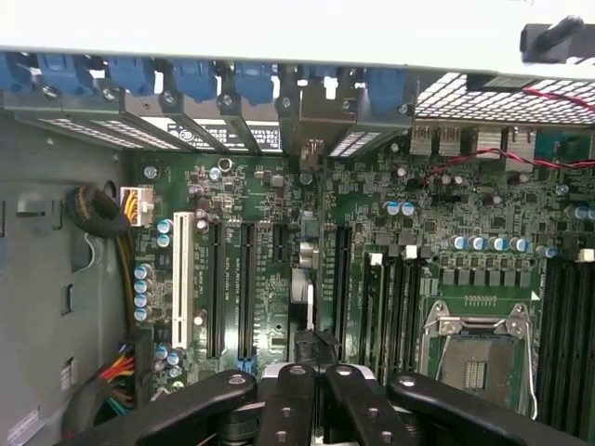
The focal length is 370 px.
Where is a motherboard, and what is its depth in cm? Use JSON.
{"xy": [418, 257], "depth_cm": 22.8}
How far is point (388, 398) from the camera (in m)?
0.10
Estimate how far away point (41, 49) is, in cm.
8.6
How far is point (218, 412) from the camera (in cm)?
9.1
